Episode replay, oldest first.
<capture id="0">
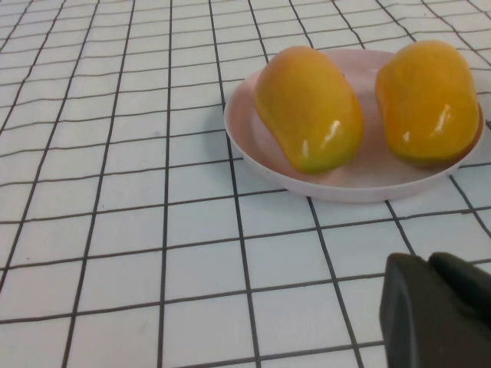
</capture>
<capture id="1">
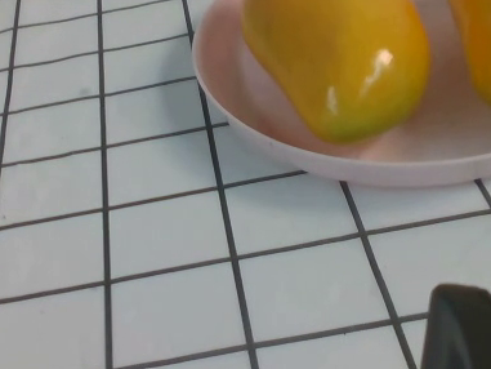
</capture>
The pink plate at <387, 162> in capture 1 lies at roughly 31 cm from the camera.
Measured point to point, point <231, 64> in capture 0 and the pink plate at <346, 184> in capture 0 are 21 cm apart.
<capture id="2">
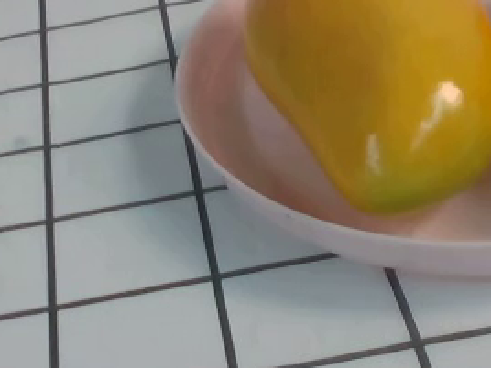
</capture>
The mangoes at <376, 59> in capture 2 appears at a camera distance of 30 cm.
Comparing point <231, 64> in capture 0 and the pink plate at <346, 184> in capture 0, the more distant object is point <231, 64> in capture 0.
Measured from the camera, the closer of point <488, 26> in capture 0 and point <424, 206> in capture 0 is point <424, 206> in capture 0.
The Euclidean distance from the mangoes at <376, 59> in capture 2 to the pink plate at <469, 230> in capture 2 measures 5 cm.
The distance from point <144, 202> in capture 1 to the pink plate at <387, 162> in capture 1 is 10 cm.
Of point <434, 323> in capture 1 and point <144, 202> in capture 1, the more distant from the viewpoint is point <144, 202> in capture 1.
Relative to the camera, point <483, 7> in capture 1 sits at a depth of 31 cm.
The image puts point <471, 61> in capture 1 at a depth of 31 cm.
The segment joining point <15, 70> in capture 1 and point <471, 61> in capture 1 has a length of 23 cm.
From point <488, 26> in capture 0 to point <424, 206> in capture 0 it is 28 cm.
